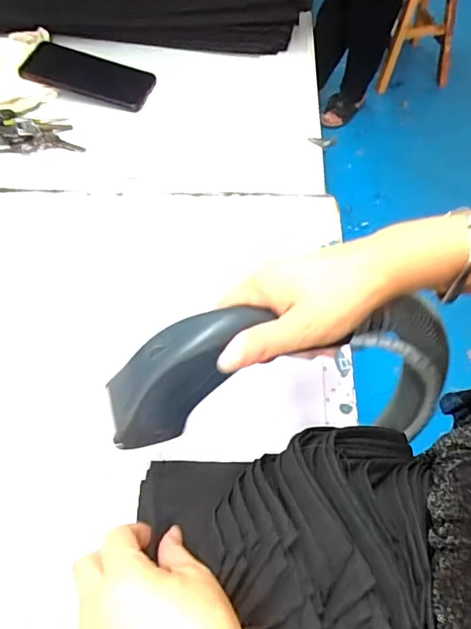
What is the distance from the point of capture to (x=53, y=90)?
0.646 metres

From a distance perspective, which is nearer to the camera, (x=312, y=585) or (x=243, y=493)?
(x=312, y=585)

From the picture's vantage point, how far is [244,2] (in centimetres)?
64.4

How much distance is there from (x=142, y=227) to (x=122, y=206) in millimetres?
32

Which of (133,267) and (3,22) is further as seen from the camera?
(3,22)

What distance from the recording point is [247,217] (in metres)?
0.574

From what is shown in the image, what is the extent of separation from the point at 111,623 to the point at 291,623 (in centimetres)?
10.2

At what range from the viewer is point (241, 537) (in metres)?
0.307

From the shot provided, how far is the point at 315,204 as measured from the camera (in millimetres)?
555

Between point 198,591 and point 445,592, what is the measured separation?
0.133 m

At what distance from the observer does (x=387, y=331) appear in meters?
0.380

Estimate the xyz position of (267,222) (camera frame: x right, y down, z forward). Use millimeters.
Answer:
(37, -106, 577)

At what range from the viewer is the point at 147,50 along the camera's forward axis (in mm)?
729

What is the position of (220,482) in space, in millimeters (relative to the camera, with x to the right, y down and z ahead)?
(-11, 129, 382)

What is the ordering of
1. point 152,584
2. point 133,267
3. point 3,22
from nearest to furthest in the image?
point 152,584 → point 133,267 → point 3,22

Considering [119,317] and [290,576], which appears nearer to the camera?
[290,576]

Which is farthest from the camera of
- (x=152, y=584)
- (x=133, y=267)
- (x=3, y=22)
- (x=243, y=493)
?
(x=3, y=22)

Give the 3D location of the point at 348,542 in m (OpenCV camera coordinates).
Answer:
(0.065, 0.130, 0.283)

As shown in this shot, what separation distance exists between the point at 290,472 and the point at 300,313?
107mm

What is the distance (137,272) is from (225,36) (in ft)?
1.172

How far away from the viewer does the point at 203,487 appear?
0.379 metres

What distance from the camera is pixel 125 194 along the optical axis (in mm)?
561

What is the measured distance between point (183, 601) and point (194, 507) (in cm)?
10.0
